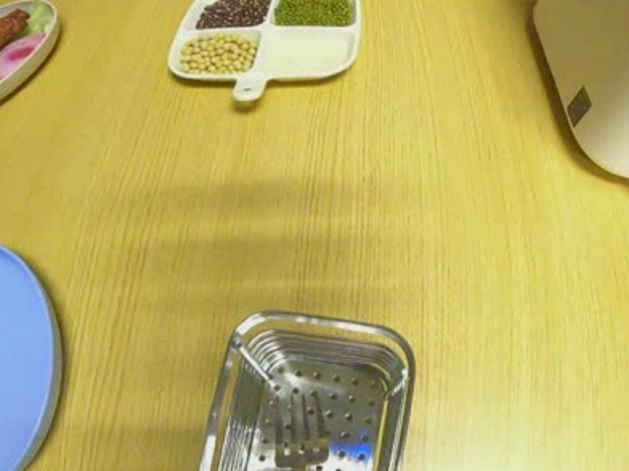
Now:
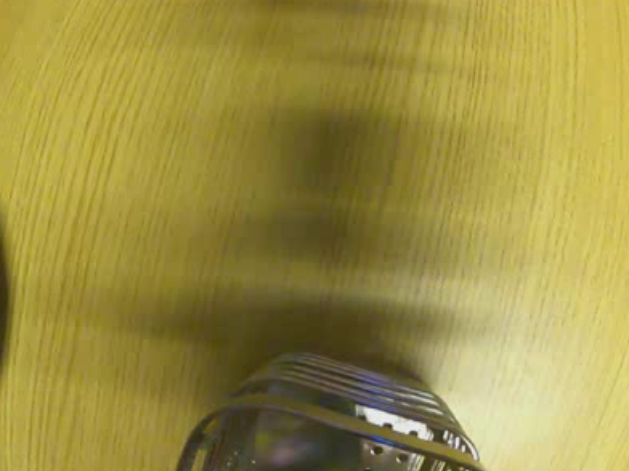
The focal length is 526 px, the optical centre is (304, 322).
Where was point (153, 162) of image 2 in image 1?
[174, 265]
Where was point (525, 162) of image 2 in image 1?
[417, 235]
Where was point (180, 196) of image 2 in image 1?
[195, 285]
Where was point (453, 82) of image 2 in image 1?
[364, 194]
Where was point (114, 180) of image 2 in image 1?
[147, 278]
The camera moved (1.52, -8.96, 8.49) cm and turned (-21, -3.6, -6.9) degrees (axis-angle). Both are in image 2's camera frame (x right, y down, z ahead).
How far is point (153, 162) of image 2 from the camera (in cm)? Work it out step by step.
In image 1: (174, 265)
Lens distortion: too large to triangulate
Estimated depth ~ 22.1 cm
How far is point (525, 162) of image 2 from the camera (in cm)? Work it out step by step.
In image 1: (417, 235)
Lens distortion: too large to triangulate
Estimated depth ~ 19.1 cm
